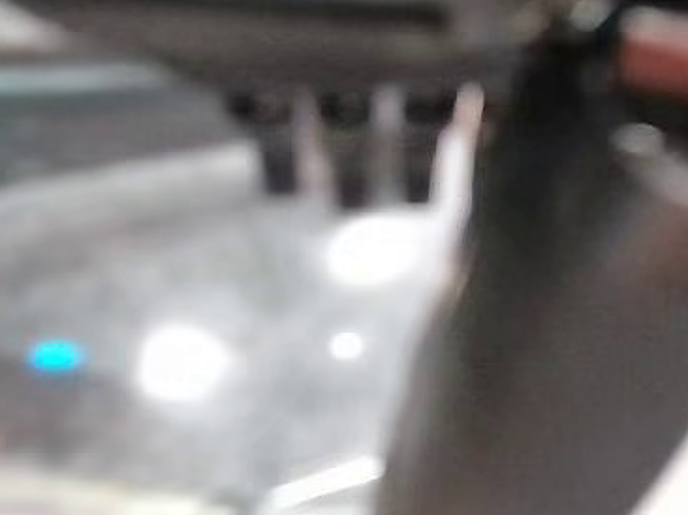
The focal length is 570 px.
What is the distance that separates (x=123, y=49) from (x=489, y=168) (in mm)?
44

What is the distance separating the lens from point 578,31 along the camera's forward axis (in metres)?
0.06

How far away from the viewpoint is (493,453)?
0.08m

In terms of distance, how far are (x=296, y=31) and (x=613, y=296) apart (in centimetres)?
4.2

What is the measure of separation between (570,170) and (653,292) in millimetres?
15

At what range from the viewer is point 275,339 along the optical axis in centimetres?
64.7

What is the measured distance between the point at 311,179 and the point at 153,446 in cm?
52.4

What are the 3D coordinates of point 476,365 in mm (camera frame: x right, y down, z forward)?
(18, 14, 74)

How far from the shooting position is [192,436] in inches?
23.48

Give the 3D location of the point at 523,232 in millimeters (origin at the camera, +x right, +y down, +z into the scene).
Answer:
(20, -3, 63)

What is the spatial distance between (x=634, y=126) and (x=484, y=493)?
0.06 m

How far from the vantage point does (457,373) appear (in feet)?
0.25

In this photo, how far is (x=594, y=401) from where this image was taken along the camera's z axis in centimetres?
6.2

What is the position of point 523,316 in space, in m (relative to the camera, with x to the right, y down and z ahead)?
(0.021, 0.007, 0.064)

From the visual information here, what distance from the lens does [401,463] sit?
9.4cm

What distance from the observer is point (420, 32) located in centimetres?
5.9

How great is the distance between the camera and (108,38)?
65 mm

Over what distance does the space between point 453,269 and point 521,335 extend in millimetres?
28
